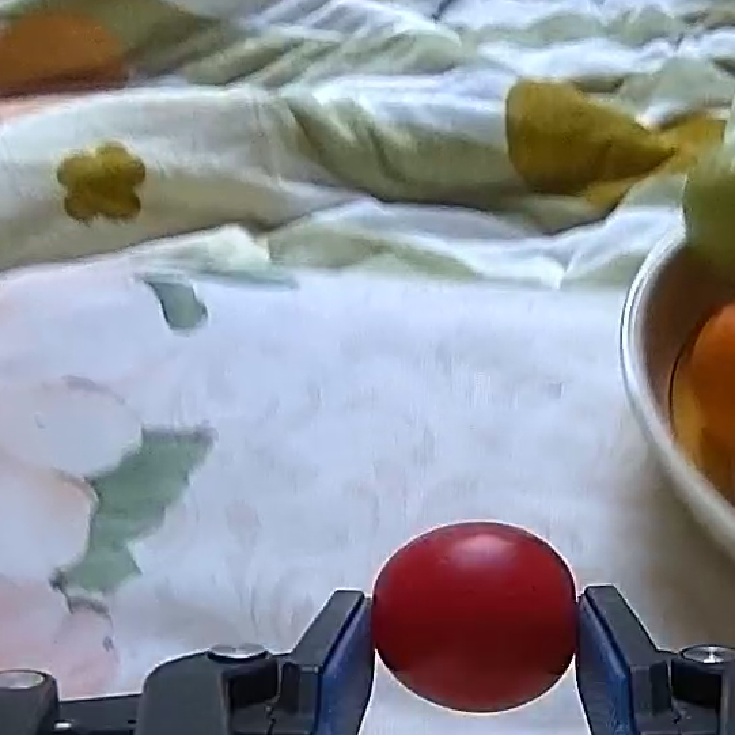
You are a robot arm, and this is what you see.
Operator: Which one is closer to the lens, the small red tomato at pixel (472, 610) or the bowl, in this image? Tell me briefly.
Robot: The small red tomato is nearer the lens.
Operator: Measured side to side, is the small red tomato at pixel (472, 610) larger than 0.57 inches?
Robot: yes
